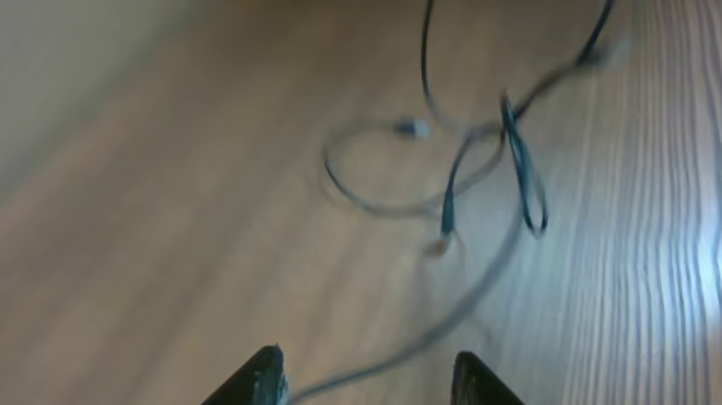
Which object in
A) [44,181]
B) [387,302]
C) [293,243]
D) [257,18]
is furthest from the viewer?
[257,18]

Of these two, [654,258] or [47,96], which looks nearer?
[654,258]

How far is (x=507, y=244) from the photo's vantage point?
417 millimetres

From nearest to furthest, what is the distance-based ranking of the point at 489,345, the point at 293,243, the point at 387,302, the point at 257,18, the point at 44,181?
the point at 489,345 → the point at 387,302 → the point at 293,243 → the point at 44,181 → the point at 257,18

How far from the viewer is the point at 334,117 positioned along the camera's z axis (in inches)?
20.74

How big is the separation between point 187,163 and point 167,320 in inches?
6.70

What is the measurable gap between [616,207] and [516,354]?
0.178 m

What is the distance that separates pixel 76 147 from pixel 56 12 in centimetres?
13.3

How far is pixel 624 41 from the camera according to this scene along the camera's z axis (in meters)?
0.595

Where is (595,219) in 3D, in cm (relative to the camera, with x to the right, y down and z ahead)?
(20.8, 1.5, 43.0)

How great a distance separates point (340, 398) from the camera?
34.5cm

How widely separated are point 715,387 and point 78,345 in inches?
18.35

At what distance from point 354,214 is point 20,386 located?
0.282 metres

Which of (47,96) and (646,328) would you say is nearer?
(646,328)

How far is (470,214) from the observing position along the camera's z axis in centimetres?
43.8

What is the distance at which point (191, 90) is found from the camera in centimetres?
56.3

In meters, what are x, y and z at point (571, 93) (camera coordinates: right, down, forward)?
(0.233, -0.121, 0.537)

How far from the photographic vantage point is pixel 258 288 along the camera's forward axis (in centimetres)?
40.1

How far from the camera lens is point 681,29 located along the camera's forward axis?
0.607 metres

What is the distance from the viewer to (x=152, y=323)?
386 millimetres

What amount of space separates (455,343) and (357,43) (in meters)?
0.397

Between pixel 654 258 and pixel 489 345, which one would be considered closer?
pixel 489 345

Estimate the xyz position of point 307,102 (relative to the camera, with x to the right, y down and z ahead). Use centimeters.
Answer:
(-5.9, -11.0, 54.3)
